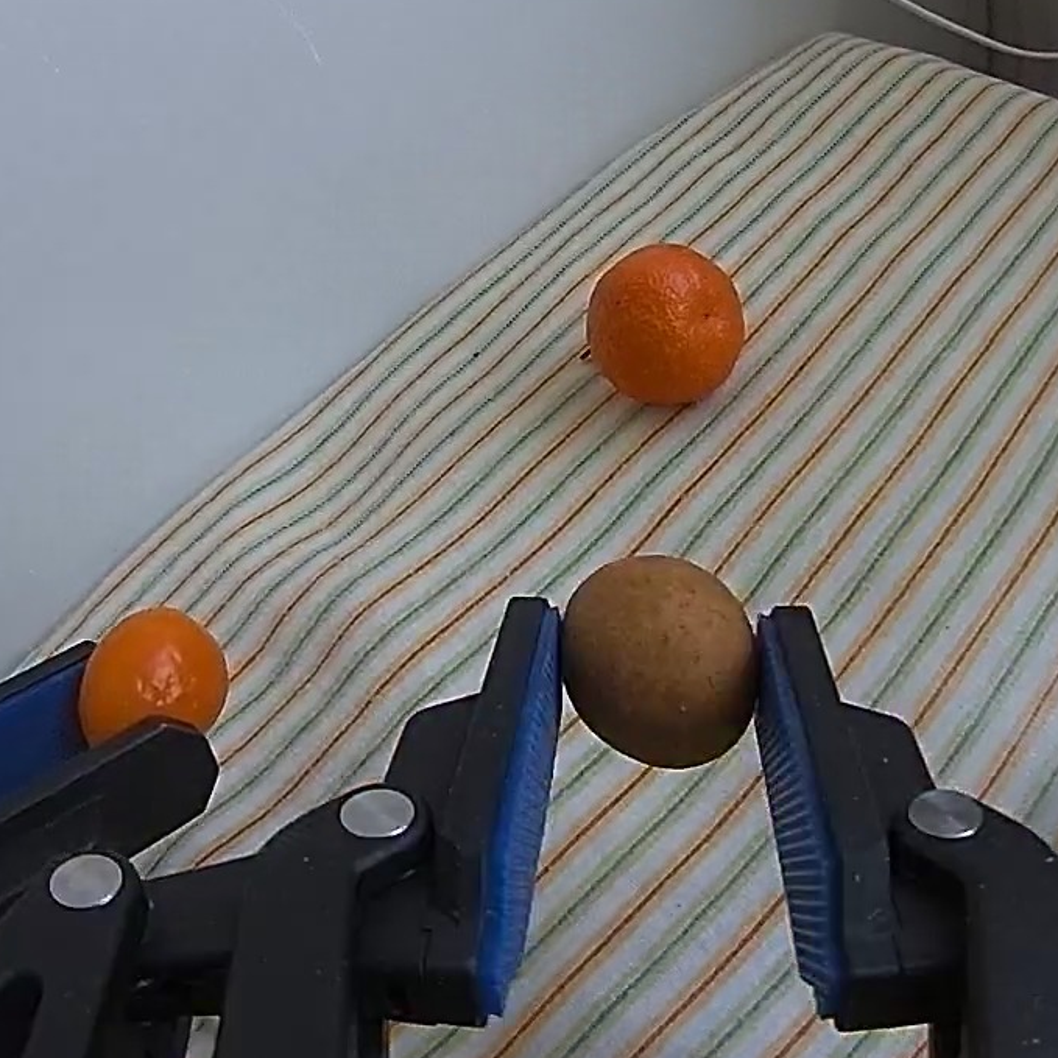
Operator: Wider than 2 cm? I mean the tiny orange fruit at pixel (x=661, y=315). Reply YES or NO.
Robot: YES
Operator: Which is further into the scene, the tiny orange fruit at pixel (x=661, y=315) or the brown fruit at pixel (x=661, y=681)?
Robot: tiny orange fruit
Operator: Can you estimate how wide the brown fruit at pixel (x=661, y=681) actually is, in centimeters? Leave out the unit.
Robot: 2.3
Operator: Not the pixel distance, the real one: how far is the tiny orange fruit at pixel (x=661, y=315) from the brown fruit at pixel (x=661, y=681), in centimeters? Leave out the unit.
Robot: 11.9
